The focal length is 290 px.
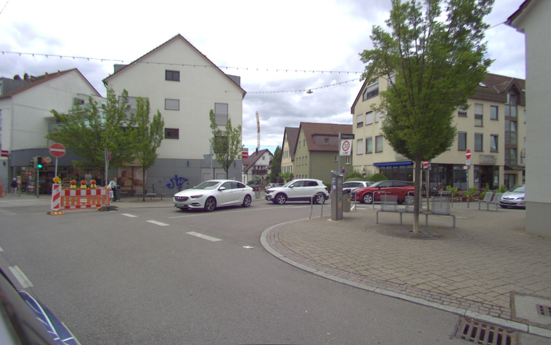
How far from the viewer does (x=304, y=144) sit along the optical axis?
45.5 meters

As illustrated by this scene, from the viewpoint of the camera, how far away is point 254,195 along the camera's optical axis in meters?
15.9

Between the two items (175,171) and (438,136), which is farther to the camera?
(175,171)

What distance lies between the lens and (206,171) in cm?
2873

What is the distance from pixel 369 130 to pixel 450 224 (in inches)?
958

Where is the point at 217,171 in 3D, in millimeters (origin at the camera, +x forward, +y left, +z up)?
(28972, 5487, 38)

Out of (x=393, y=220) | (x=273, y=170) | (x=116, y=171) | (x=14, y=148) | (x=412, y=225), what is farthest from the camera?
(x=273, y=170)

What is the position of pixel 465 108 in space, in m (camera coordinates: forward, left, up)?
(7.15, -4.84, 1.54)

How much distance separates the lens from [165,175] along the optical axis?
1089 inches

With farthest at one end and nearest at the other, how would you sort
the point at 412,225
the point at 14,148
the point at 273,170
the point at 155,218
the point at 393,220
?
the point at 273,170
the point at 14,148
the point at 155,218
the point at 393,220
the point at 412,225

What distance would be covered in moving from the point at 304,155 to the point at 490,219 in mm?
34736

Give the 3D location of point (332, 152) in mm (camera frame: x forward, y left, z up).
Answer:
(42937, -9189, 2706)

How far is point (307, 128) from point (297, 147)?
4.11 meters

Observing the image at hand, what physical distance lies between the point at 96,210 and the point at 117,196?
5.43 meters

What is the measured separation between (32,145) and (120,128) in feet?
61.6

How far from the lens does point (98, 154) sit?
915 inches

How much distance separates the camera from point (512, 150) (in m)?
30.0

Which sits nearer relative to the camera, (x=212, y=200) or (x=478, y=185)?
(x=212, y=200)

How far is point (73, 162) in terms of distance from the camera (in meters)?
23.7

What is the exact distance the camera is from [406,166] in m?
26.5

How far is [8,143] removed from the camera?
3197 cm

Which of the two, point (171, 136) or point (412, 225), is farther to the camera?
point (171, 136)

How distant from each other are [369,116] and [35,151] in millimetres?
34716
